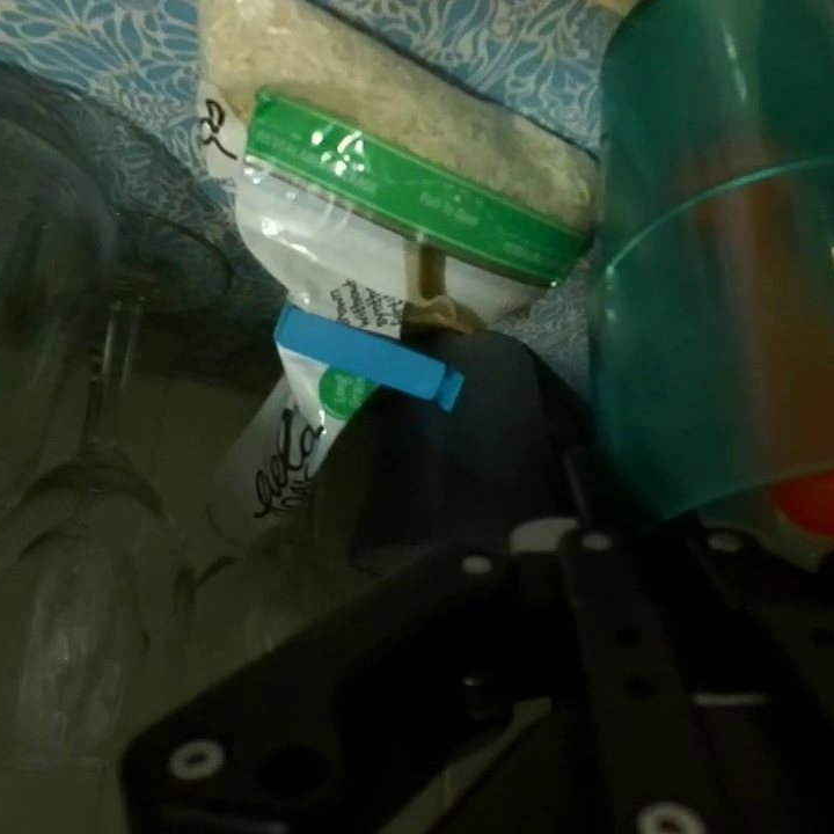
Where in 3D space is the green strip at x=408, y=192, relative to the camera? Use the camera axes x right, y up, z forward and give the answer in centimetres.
(-1.2, 6.1, 22.7)
